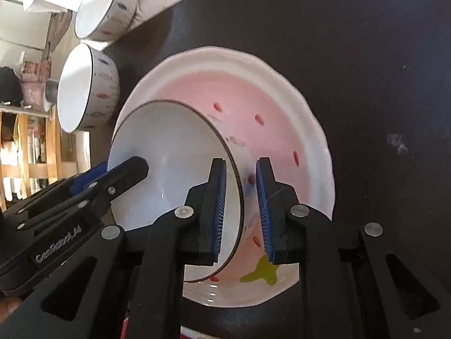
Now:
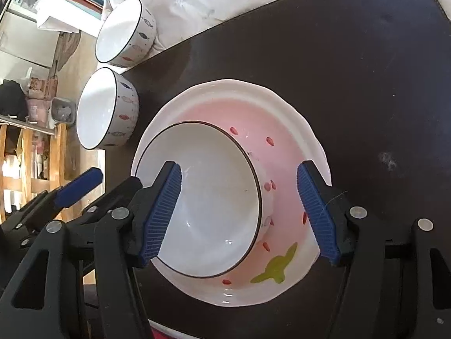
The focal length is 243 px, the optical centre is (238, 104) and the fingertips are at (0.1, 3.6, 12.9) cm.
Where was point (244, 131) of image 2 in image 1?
[229, 108]
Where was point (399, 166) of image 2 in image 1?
[410, 151]
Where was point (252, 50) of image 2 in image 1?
[239, 14]
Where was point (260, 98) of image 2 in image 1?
[246, 69]
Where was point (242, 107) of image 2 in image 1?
[226, 80]
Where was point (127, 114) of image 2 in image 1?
[105, 92]
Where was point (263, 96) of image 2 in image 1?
[249, 66]
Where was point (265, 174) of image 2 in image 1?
[252, 161]
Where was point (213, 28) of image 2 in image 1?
out of view
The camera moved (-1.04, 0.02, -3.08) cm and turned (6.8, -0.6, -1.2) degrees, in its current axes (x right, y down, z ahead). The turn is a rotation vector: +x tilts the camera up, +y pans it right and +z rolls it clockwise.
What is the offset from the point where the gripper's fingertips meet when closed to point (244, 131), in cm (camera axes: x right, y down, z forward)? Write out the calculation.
Match in image 1: (229, 108)
Lens distortion: small
Corrected for the turn = (229, 108) rotated by (-6.8, 0.6, 1.2) degrees = (231, 137)
Disparity in x = 231 − 244 = -13 px
Pixels from centre = 231 − 238 = -7 px
Depth = (focal length × move right − pixels from centre × move ahead) ÷ disparity = (243 × (-1.04) − (-7) × (-3.08)) ÷ (-13) = (-252.72 − 21.56) ÷ (-13) = -274.28 ÷ (-13) = 21.1 cm
Right of the camera = (x − centre x) × depth ÷ focal length = (244 − 238) × 21.1 ÷ 243 = 0.5 cm
Down from the camera = (y − centre y) × depth ÷ focal length = (131 − 104) × 21.1 ÷ 243 = 2.3 cm
From the fingertips = (right, down, depth) − fingertips = (0.5, 2.3, 21.1) − (0.1, 3.6, 12.9) = (0.4, -1.3, 8.2) cm
If I closed now, would that point be between the fingertips? no
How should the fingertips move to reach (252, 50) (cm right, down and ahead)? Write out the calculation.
Match in image 1: (239, 14)
Lens distortion: small
Corrected for the turn = (239, 14) rotated by (-6.8, 0.6, 1.2) degrees = (243, 46)
Disparity in x = 243 − 252 = -9 px, too small to triangulate
Depth by eye ≈ 25.7 cm
Right of the camera ≈ 1.5 cm
Down from the camera ≈ -5.9 cm
From the fingertips = (right, down, depth) − fingertips = (1.5, -5.9, 25.7) − (0.1, 3.6, 12.9) = (1.4, -9.5, 12.8) cm
If I closed now, would that point be between the fingertips? no
